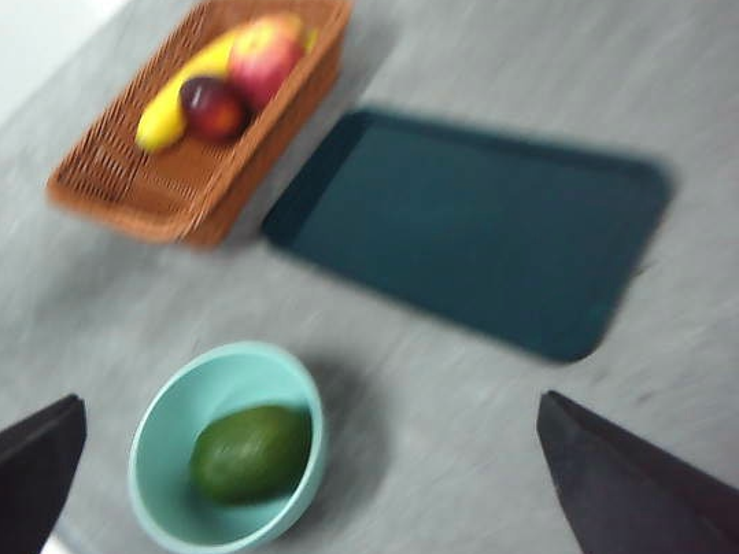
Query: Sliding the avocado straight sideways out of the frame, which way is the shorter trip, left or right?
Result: left
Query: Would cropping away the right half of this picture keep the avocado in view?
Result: yes
